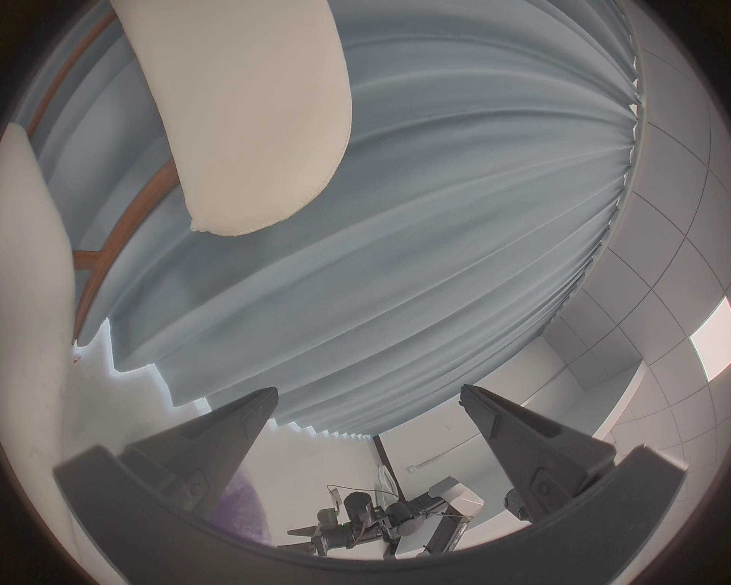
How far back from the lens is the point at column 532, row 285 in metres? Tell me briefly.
It's 0.708 meters away.
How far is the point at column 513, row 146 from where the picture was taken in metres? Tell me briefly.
About 0.288 meters.
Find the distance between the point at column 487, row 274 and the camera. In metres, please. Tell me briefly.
About 0.550 meters.
